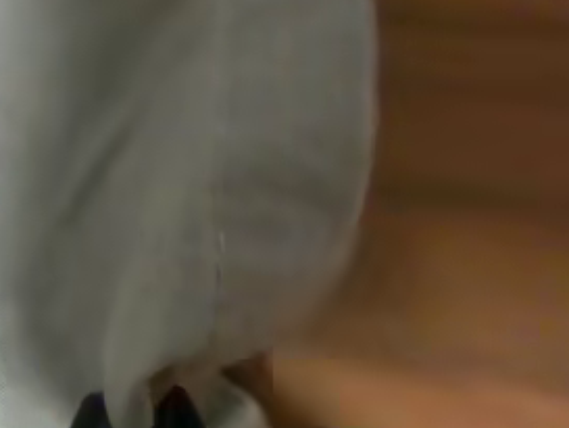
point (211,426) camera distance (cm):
12.2
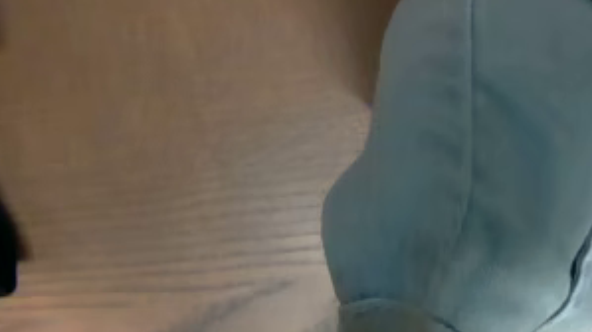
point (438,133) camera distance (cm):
19.5
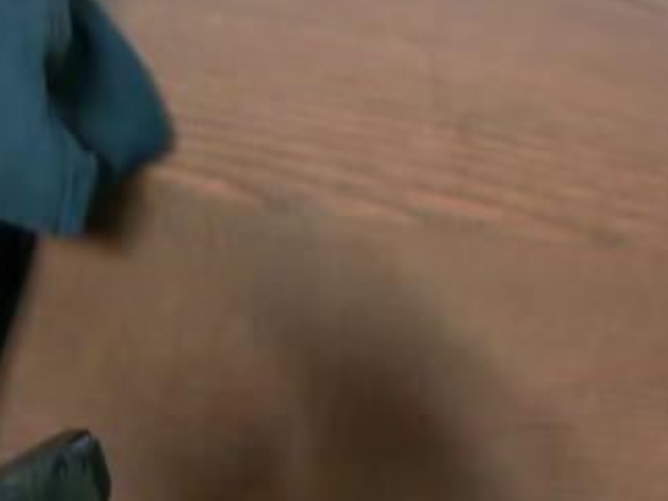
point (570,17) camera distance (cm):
43.3
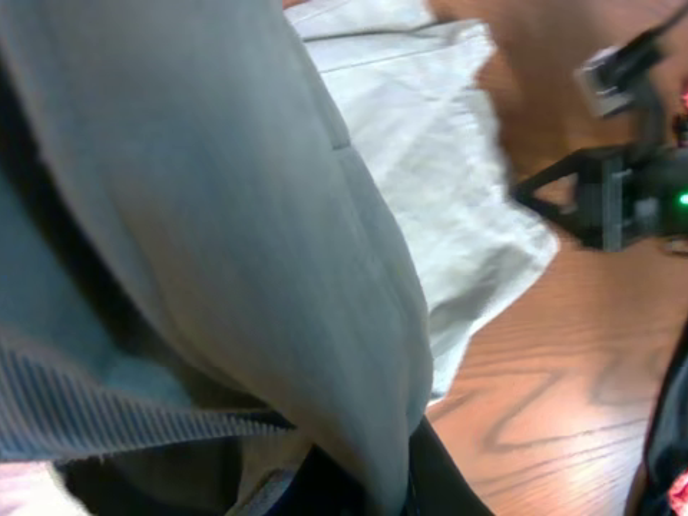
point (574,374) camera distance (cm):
43.4
